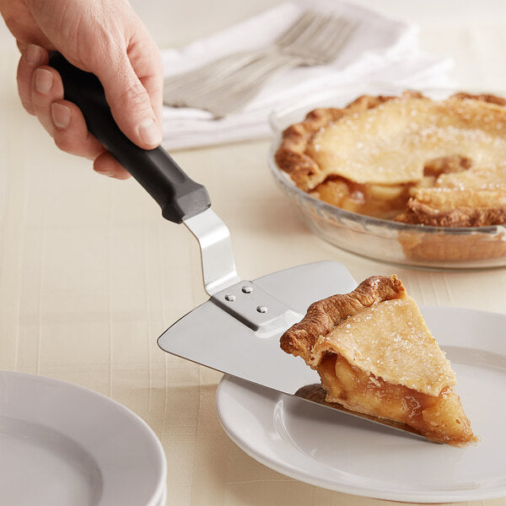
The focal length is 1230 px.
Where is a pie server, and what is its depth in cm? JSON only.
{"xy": [232, 298], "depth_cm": 62.8}
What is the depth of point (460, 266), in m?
0.72
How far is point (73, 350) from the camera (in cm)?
66.6
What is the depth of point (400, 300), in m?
0.62
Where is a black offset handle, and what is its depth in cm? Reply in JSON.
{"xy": [130, 153], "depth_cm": 67.7}
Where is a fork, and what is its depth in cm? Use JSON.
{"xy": [260, 66], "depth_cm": 100.2}
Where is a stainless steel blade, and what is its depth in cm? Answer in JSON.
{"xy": [251, 344], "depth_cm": 60.5}
